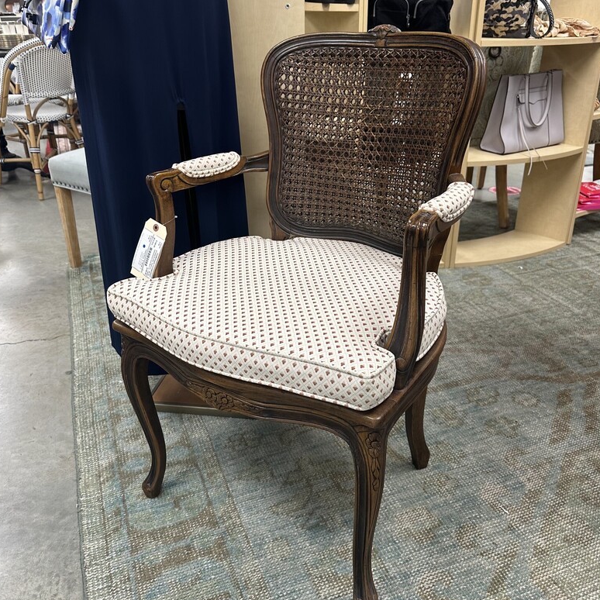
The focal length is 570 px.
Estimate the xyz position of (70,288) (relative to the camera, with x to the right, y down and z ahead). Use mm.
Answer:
(-953, -47, 2357)

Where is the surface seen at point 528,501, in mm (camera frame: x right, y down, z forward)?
(509, 449, 1265)

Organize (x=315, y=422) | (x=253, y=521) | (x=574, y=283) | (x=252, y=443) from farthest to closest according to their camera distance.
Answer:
(x=574, y=283) → (x=252, y=443) → (x=253, y=521) → (x=315, y=422)

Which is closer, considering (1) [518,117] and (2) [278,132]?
(2) [278,132]

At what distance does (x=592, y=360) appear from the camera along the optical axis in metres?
1.79

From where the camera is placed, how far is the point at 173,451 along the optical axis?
144 cm

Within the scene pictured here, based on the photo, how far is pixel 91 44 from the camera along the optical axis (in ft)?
4.18

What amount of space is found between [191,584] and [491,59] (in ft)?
7.98

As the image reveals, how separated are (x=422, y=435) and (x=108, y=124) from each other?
3.43 feet

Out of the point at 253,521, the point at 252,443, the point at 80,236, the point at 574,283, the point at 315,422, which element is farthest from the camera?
the point at 80,236

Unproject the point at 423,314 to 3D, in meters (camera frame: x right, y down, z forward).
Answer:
(0.20, 0.02, 0.92)

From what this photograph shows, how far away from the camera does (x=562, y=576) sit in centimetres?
109

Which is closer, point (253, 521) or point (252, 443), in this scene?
point (253, 521)

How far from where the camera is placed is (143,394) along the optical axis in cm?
120

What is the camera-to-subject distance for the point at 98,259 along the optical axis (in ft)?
8.60

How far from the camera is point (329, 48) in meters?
1.30

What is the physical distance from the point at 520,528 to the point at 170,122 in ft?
4.04

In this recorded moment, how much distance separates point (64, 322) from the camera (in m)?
2.11

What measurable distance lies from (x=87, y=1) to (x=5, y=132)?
14.6 ft

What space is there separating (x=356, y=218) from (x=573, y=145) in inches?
64.2

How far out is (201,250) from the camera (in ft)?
4.26

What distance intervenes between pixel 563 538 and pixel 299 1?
1.45 meters

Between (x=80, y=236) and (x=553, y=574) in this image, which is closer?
(x=553, y=574)
